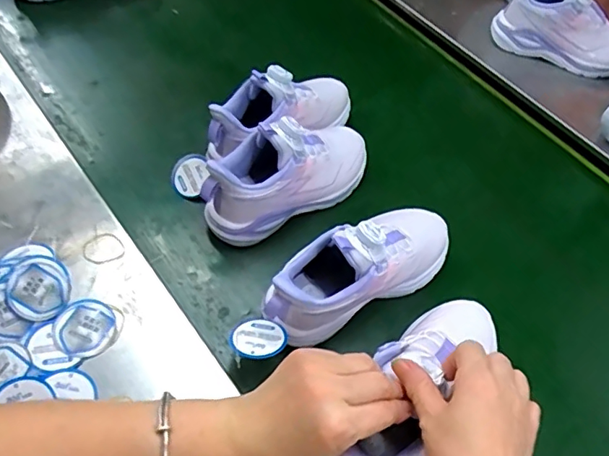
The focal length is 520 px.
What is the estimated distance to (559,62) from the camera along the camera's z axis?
75.1 centimetres

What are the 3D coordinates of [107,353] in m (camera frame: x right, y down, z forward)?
(-0.165, 0.106, 0.449)

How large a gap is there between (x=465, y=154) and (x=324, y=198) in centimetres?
21.8

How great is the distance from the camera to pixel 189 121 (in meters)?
0.67

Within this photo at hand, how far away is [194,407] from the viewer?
355 millimetres

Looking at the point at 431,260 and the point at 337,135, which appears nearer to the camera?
the point at 431,260

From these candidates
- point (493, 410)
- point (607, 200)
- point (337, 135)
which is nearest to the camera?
point (493, 410)

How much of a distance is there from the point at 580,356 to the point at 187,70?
0.58 m

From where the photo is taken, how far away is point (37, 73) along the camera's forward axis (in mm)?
658

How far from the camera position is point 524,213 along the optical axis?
0.63 metres

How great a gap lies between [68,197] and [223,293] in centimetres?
18.6

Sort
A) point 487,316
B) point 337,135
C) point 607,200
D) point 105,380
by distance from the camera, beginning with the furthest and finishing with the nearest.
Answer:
point 607,200
point 337,135
point 487,316
point 105,380

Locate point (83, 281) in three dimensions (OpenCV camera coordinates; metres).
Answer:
(-0.198, 0.048, 0.480)

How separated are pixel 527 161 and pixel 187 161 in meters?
0.44

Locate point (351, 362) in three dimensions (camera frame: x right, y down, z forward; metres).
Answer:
(0.032, 0.091, 0.348)

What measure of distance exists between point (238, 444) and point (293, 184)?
27.1 centimetres

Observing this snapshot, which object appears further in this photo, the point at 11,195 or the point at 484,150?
the point at 484,150

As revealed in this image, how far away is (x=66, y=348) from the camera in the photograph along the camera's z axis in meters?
0.45

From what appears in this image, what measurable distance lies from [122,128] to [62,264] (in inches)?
9.00

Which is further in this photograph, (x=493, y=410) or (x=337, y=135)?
(x=337, y=135)

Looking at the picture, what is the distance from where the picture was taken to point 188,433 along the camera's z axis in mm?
337

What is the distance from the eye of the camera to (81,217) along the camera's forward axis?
20.67 inches

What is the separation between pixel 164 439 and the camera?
33.3 cm
